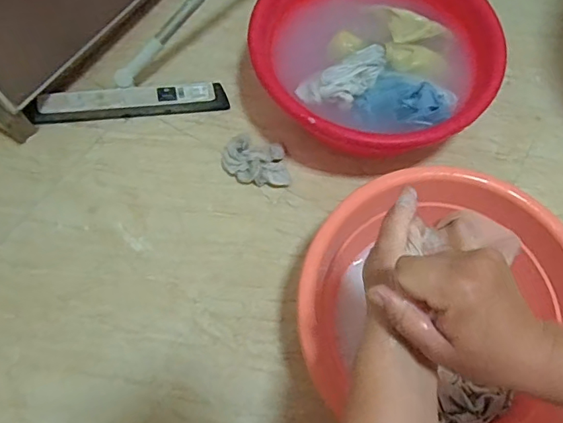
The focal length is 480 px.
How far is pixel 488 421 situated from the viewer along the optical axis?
55.5cm

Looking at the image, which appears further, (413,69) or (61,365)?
(413,69)

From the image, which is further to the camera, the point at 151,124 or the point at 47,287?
the point at 151,124

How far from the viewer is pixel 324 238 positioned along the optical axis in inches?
22.38

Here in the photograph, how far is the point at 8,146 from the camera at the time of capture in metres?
0.775

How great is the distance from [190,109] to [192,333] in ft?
1.146

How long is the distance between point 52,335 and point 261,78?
43.1 centimetres

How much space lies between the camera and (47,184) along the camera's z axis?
755mm

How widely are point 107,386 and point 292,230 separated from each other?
30.6 centimetres

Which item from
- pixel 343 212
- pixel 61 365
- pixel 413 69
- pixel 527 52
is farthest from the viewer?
pixel 527 52

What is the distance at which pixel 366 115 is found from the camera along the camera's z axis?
67.6cm

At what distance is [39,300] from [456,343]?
565mm

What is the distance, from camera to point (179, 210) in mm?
721

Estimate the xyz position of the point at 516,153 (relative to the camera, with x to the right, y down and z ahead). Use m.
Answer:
(0.378, -0.092, 0.743)

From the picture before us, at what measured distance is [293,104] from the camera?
24.78 inches

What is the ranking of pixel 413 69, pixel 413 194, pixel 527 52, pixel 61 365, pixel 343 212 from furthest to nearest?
pixel 527 52 → pixel 413 69 → pixel 61 365 → pixel 343 212 → pixel 413 194

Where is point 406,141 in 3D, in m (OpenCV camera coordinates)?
(0.165, -0.092, 0.622)

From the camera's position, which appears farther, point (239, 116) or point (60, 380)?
point (239, 116)

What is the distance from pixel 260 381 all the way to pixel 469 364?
0.367m

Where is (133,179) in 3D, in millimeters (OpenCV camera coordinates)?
(-220, -49, 748)

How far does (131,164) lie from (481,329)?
60.1 centimetres

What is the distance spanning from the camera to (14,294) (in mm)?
676

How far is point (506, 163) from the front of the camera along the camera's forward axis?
736mm
